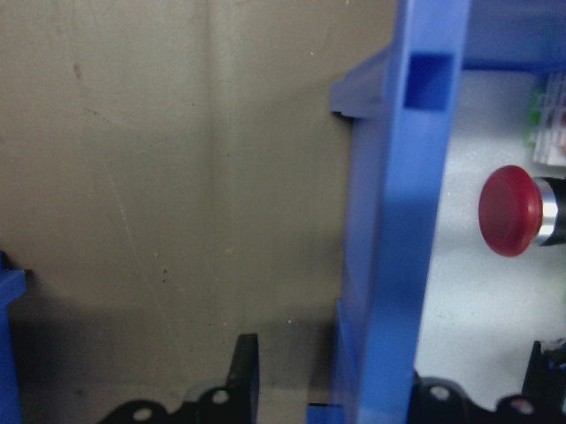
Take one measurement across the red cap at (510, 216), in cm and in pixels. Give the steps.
True size ~ 3.8 cm
Edges: (510, 165), (510, 255)
Size in the image = 255 - 165 = 90 px
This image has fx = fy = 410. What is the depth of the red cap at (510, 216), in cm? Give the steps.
Depth = focal length * true size / size in the image = 410 * 3.8 / 90 = 17.3 cm
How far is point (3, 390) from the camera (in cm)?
23.8
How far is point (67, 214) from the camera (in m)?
0.22
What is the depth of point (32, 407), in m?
0.26
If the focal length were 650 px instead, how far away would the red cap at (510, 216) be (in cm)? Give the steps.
Depth = focal length * true size / size in the image = 650 * 3.8 / 90 = 27.4 cm
